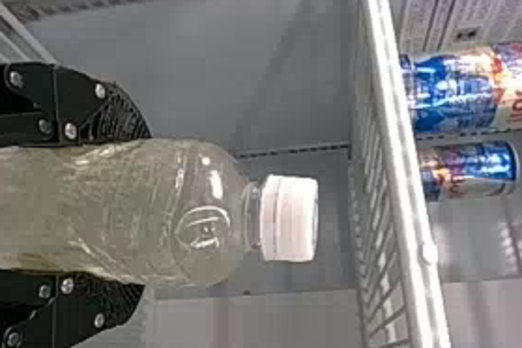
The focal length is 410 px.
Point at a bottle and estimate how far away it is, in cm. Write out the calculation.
Position in the image: (139, 212)
Endpoints: (127, 281), (131, 142)
Apparent span = √((131 - 127)² + (281 - 142)²) = 139 px
Actual span ≈ 4.8 cm
Depth = focal length · actual span / apparent span = 410 · 4.8 / 139 = 14.2 cm
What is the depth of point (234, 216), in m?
0.14
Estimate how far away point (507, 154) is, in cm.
36.4
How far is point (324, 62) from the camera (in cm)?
40.2
